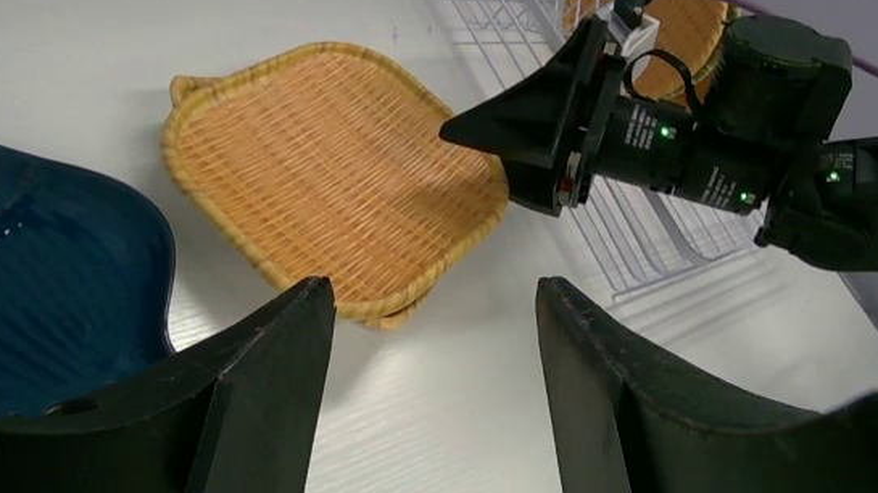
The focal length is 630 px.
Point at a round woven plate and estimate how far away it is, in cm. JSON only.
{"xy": [311, 153], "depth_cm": 41.6}
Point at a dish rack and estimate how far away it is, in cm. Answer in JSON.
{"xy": [640, 248], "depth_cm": 60.7}
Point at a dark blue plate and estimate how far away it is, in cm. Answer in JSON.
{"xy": [53, 253], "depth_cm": 34.8}
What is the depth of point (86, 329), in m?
0.337
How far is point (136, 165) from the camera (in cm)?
41.3
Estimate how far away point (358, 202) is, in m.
0.409
